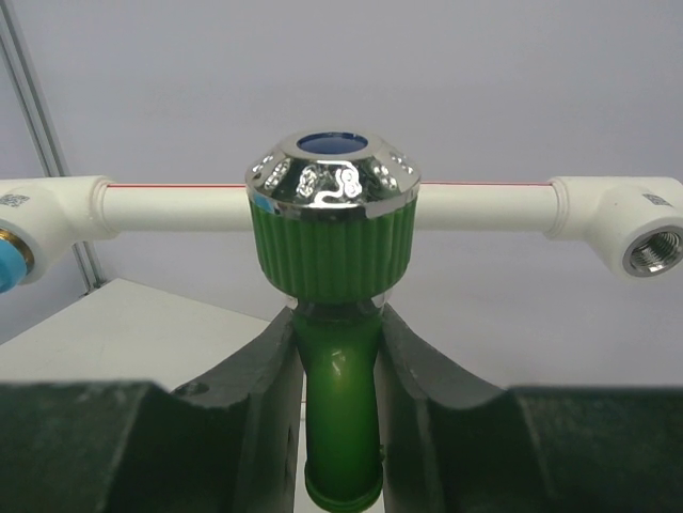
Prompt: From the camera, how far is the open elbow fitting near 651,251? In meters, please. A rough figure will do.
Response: Its depth is about 0.19 m.

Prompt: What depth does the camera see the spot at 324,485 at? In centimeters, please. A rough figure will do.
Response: Its depth is about 11 cm.

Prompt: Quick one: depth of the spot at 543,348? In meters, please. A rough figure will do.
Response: The spot at 543,348 sits about 0.55 m away.

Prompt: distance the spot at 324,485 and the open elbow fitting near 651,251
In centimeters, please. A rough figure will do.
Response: Around 18 cm.

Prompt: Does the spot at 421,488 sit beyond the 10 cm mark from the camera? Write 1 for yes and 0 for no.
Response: 0

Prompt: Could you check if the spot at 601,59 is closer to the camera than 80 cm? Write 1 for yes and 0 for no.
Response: 1

